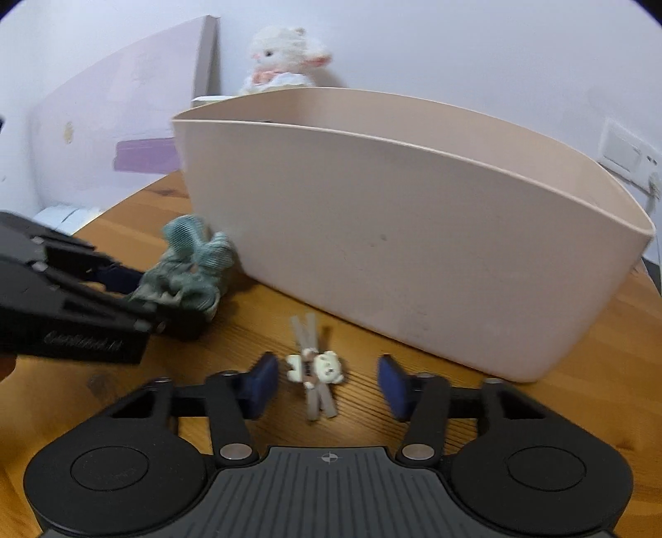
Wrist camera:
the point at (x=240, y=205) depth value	15.9 cm
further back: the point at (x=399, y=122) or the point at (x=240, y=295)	The point at (x=399, y=122)
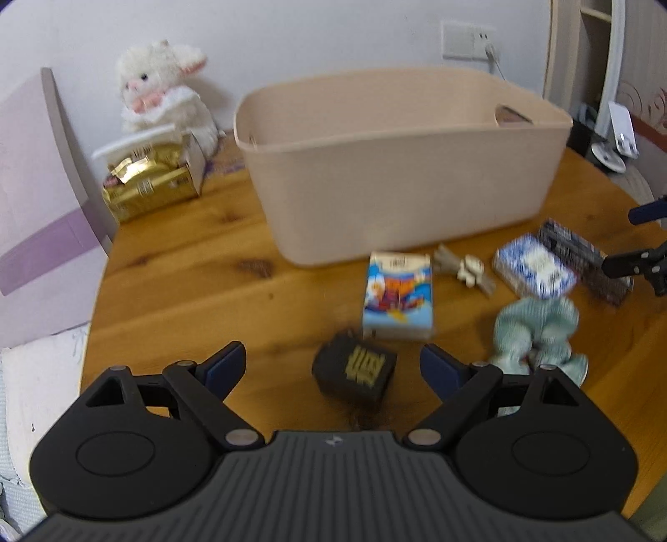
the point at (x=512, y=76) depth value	60.7 cm
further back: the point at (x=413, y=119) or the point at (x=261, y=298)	The point at (x=413, y=119)
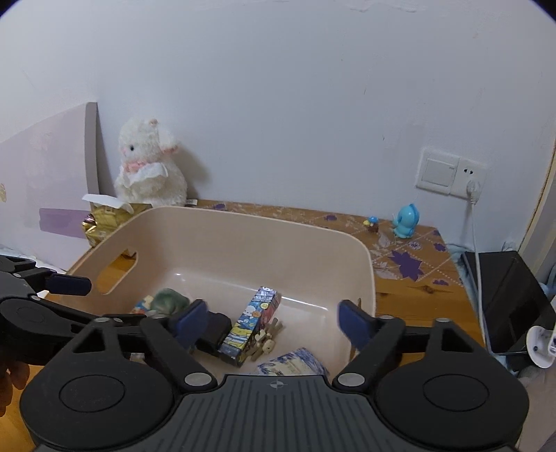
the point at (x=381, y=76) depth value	38.0 cm
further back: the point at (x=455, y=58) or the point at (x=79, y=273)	The point at (x=455, y=58)
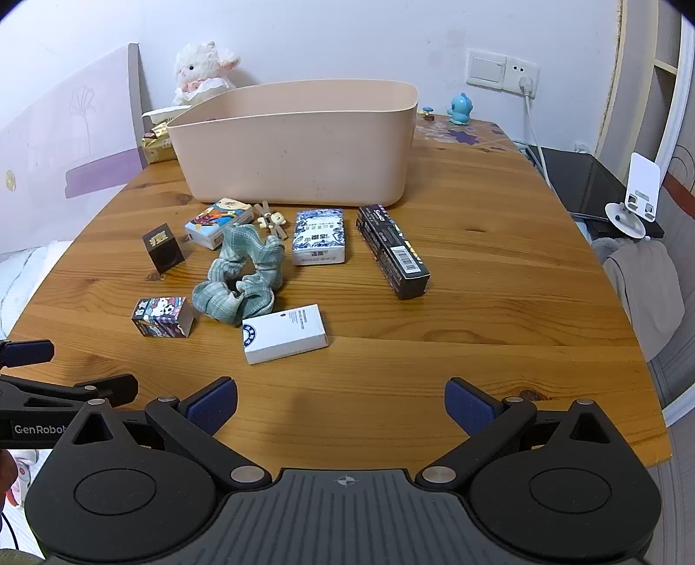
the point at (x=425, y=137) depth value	51.8 cm
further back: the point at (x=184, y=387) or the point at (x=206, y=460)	The point at (x=184, y=387)
